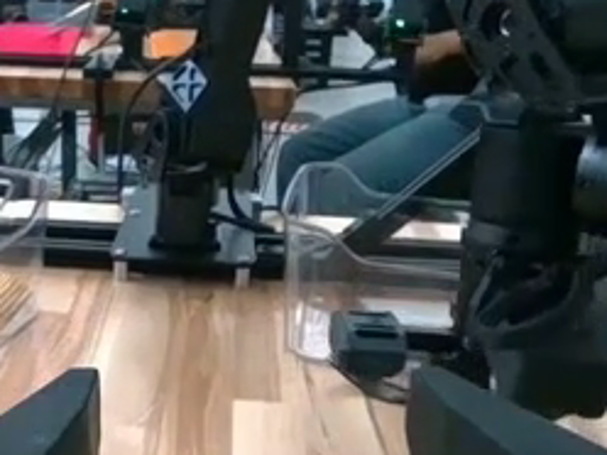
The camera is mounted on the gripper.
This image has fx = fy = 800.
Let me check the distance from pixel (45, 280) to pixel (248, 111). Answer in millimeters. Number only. 228
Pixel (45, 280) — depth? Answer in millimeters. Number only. 669
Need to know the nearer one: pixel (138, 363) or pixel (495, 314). pixel (495, 314)
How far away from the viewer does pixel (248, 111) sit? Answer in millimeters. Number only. 658
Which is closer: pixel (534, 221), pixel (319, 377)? pixel (534, 221)
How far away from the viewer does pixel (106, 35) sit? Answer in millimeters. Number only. 1877
